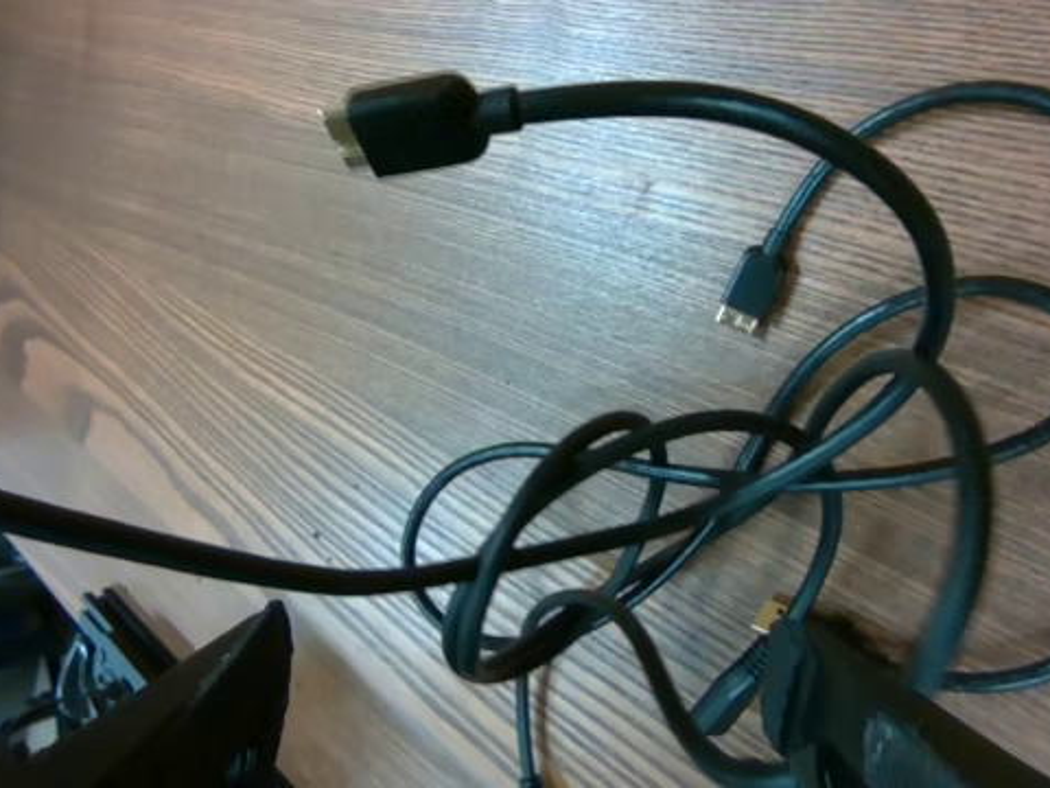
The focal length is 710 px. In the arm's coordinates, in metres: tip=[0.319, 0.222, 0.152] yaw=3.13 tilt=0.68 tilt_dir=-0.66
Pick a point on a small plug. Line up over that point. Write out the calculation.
Small plug: pixel (755, 283)
Where the gripper would land: (802, 492)
Gap right in the picture ≈ -0.016 m
Gap up in the picture ≈ 0.066 m
Picture right, in the arm's axes = (cos(yaw), sin(yaw)) = (cos(3.13), sin(3.13)) = (-1.000, 0.012)
Picture up, in the arm's axes = (-sin(yaw), cos(yaw)) = (-0.012, -1.000)
Move = gap right · picture right + gap up · picture up = -0.016 · (-1.000, 0.012) + 0.066 · (-0.012, -1.000) = (0.015, -0.066) m
New position = tip + move = (0.319, 0.222) + (0.015, -0.066) = (0.334, 0.156) m
Distance to move = √(0.015² + (-0.066)²) = 0.068 m
Already lined up (within 0.02 m)? 0.068 ≥ 0.02, so no
